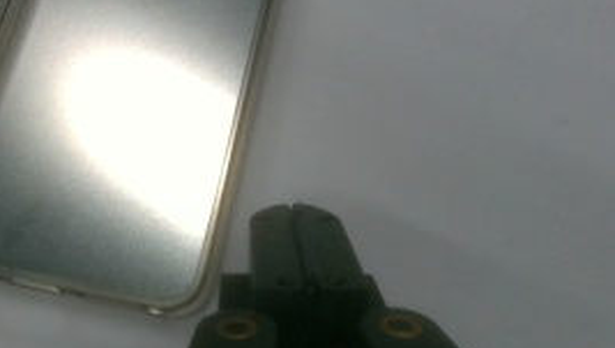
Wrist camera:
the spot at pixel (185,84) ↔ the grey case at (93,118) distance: 2.7 centimeters
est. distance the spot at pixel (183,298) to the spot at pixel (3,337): 4.5 centimeters
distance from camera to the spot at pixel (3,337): 11.0 centimeters
